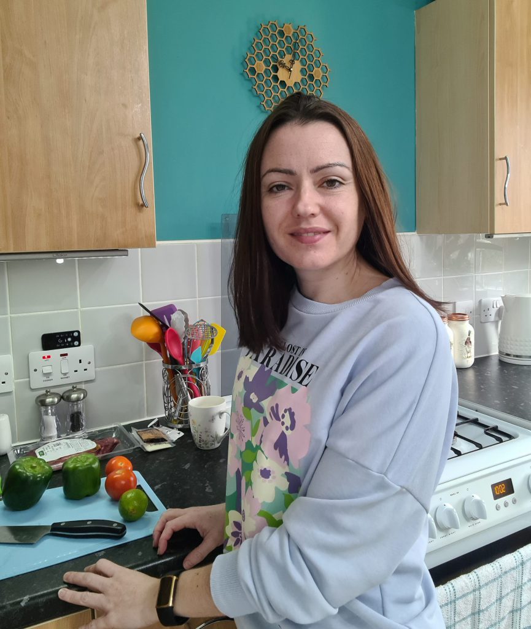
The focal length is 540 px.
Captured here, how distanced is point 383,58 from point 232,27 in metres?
0.61

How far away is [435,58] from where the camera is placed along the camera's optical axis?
76.4 inches

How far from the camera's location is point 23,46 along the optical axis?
1.07 metres

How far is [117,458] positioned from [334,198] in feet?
2.50

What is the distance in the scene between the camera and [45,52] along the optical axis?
3.56ft

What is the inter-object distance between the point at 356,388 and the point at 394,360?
6cm

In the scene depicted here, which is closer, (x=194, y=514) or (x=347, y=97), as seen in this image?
(x=194, y=514)

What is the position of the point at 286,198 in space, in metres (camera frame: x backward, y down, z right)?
(-0.86, -0.18, 0.03)

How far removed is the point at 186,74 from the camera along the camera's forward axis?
1590 mm

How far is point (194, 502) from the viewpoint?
112 centimetres

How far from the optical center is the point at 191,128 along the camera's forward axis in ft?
5.30

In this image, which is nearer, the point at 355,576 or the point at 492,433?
the point at 355,576

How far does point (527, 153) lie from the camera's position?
1796 mm

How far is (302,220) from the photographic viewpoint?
2.73ft

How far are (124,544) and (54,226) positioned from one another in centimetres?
65

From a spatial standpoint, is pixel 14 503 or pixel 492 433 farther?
pixel 492 433

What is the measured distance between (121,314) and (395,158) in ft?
3.84

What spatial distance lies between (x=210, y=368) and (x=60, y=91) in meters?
0.92

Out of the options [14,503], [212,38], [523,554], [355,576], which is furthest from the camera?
[212,38]

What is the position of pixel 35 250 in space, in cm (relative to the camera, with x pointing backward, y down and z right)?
(-112, -13, -48)

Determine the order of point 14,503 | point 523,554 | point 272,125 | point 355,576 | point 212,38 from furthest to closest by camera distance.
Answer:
point 212,38 > point 523,554 > point 14,503 > point 272,125 > point 355,576

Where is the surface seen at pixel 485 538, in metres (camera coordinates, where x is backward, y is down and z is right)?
(-1.30, 0.54, 0.53)

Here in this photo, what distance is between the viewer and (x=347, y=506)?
66 centimetres
